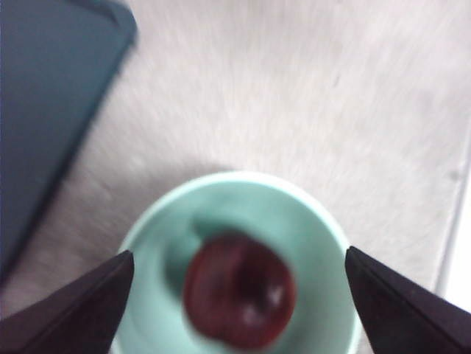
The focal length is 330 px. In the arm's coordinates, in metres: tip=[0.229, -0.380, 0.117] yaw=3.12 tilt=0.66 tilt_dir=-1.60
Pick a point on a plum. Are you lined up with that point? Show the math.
Plum: at (240, 291)
Where the gripper would land if lowered straight down: (242, 263)
Error right in the picture ≈ -0.001 m
Error up in the picture ≈ -0.012 m
Picture right, in the arm's axes = (cos(yaw), sin(yaw)) = (cos(3.12), sin(3.12)) = (-1.000, 0.022)
Picture up, in the arm's axes = (-sin(yaw), cos(yaw)) = (-0.022, -1.000)
Move = error right · picture right + error up · picture up = -0.001 · (-1.000, 0.022) + (-0.012) · (-0.022, -1.000) = (0.001, 0.012) m
Goal = tip + move = (0.229, -0.380) + (0.001, 0.012) = (0.230, -0.368) m
Distance to move = √(0.001² + 0.012²) = 0.012 m
Lined up (within 0.02 m)? 0.012 < 0.02, so yes
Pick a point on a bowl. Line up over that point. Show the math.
Bowl: at (320, 228)
Where the gripper would land if lowered straight down: (242, 263)
Error right in the picture ≈ 0.041 m
Error up in the picture ≈ 0.018 m
Picture right, in the arm's axes = (cos(yaw), sin(yaw)) = (cos(3.12), sin(3.12)) = (-1.000, 0.022)
Picture up, in the arm's axes = (-sin(yaw), cos(yaw)) = (-0.022, -1.000)
Move = error right · picture right + error up · picture up = 0.041 · (-1.000, 0.022) + 0.018 · (-0.022, -1.000) = (-0.041, -0.017) m
Goal = tip + move = (0.229, -0.380) + (-0.041, -0.017) = (0.188, -0.397) m
Distance to move = √((-0.041)² + (-0.017)²) = 0.044 m
Lined up before the move (within 0.02 m)? 0.044 ≥ 0.02, so no
